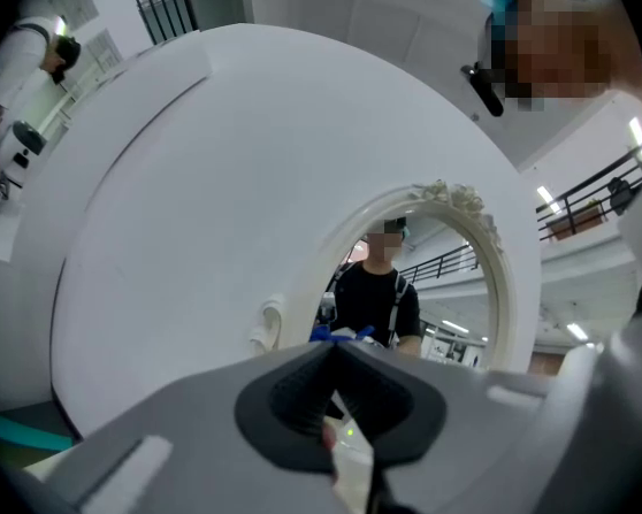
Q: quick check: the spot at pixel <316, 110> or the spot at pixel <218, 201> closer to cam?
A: spot at pixel <218, 201>
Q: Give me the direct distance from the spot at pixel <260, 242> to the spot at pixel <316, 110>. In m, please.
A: 0.464
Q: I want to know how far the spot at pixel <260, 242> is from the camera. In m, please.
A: 0.331
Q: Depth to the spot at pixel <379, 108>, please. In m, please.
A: 0.481
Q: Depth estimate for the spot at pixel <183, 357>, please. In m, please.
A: 0.275
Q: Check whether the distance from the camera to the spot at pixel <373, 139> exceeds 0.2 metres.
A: Yes.
